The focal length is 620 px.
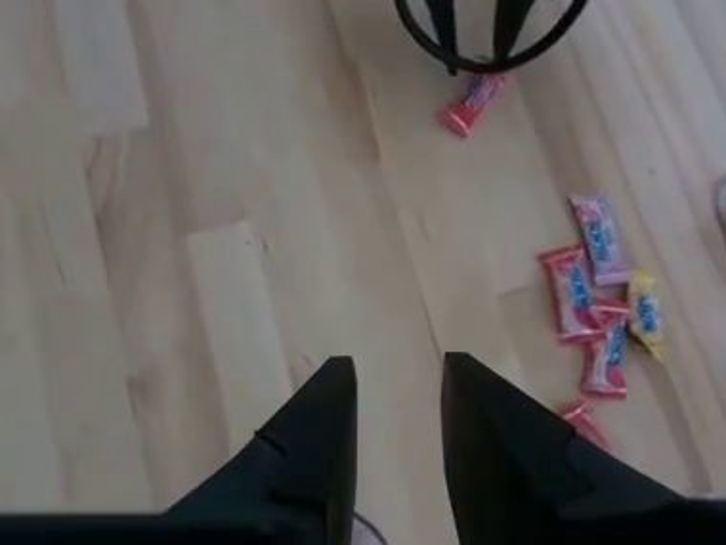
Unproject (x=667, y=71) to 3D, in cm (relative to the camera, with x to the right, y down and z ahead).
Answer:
(21.9, -14.5, 46.1)

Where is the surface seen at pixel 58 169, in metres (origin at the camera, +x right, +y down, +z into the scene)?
(-0.191, -0.065, 0.377)

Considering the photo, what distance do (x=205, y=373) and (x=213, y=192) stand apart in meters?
0.114

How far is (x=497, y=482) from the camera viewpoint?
0.076 meters

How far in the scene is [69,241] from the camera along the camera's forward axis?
0.368 m

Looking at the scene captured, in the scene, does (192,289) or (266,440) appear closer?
(266,440)

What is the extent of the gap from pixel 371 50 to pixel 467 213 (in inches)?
5.17

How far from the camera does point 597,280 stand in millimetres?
403

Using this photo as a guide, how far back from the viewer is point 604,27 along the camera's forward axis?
46.2cm

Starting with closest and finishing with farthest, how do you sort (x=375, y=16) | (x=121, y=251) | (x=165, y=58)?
(x=121, y=251)
(x=165, y=58)
(x=375, y=16)

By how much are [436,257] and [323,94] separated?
0.132 meters

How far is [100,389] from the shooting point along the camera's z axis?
350 mm

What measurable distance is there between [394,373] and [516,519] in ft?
1.014

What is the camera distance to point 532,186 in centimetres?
42.2

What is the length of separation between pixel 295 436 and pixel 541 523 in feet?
0.093

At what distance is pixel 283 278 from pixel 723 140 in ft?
1.068

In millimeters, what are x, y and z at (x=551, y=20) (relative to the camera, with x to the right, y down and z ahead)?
(135, -183, 457)

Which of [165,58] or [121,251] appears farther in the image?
[165,58]

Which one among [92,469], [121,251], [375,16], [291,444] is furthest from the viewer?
[375,16]

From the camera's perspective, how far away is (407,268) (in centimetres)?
39.5

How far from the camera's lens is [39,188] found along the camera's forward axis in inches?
14.67

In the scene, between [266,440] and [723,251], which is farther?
[723,251]

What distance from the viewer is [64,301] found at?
0.359m
